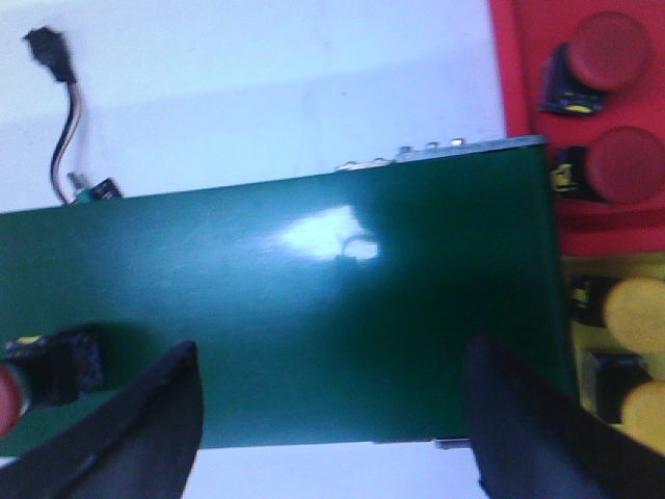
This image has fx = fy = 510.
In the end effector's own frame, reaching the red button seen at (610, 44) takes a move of thirteen centimetres right, seven centimetres up and seventeen centimetres forward.
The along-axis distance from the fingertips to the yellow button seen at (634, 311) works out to thirteen centimetres.
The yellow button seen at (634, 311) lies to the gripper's right.
